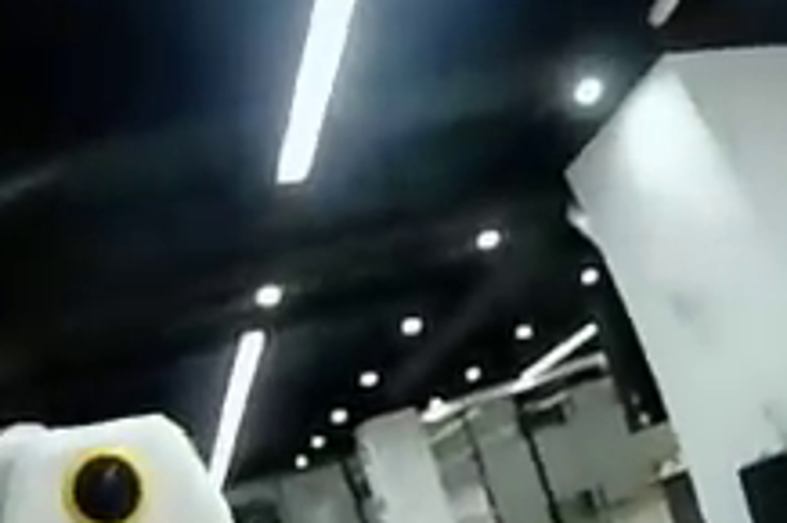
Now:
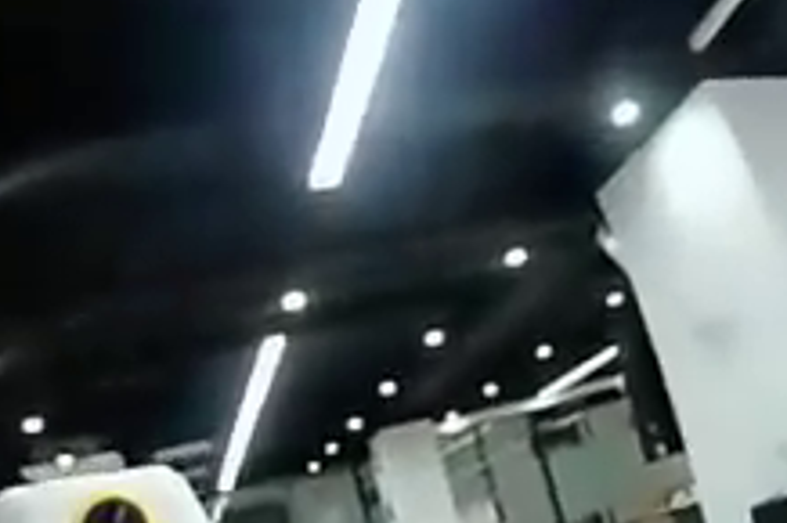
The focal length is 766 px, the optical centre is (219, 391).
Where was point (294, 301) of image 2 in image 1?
[269, 296]
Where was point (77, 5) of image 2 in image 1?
[40, 14]
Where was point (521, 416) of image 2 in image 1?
[506, 399]
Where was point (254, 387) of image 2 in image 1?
[236, 385]
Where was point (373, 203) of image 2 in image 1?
[343, 194]
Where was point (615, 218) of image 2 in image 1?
[585, 195]
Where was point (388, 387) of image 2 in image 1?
[369, 378]
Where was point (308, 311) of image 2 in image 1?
[284, 306]
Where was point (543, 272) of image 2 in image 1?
[517, 253]
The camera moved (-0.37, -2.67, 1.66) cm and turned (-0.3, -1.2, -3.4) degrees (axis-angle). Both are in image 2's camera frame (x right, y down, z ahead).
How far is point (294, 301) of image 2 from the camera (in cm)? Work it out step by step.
Same point in image 1: (269, 296)
Lens distortion: small
Without the rotation = (269, 296) rotated by (0.3, 1.2, 3.4) degrees = (291, 295)
Disparity in y = 295 - 301 = -6 px, too small to triangulate
Estimated depth ~ 404.0 cm
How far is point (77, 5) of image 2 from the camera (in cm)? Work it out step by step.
Same point in image 1: (40, 14)
Lens distortion: too large to triangulate
Estimated depth ~ 209.9 cm
